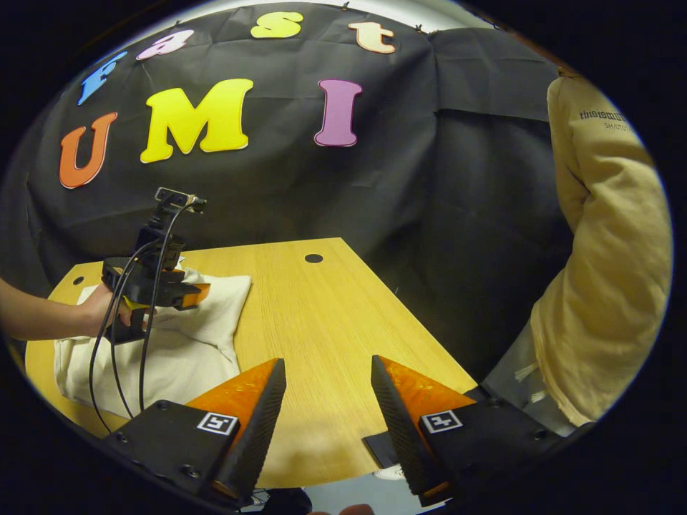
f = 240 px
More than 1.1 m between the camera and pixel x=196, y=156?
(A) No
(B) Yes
(A)
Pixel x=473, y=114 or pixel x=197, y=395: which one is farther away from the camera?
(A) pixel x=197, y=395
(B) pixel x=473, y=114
(B)
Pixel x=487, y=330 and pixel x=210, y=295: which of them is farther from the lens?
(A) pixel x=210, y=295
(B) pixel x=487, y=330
(B)
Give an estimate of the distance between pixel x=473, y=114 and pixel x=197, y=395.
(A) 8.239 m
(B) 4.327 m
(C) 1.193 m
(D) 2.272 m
(C)
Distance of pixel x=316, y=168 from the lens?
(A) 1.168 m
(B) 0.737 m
(B)
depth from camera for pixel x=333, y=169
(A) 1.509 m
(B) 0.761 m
(B)
